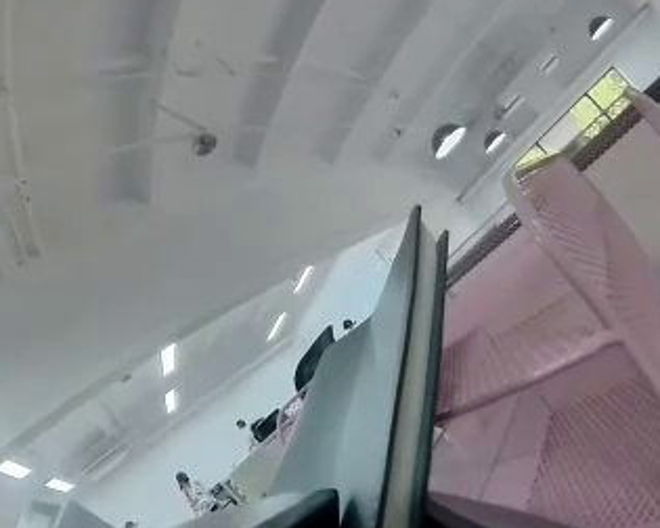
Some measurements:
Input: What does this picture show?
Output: A tilted view of a large room with a white ceiling and lights, with a book-like object with dark cover edges standing up close to the camera and pink mesh furniture on the right.
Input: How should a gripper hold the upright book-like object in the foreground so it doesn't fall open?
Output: Pinch both covers together firmly but gently so the pages stay closed.
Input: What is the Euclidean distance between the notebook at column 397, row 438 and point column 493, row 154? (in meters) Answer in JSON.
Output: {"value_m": 6.65}
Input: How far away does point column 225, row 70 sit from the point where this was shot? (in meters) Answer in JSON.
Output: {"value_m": 2.55}
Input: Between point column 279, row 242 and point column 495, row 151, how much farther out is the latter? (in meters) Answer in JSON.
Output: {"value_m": 1.59}
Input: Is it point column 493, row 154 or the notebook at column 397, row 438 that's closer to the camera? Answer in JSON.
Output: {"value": "notebook at column 397, row 438"}
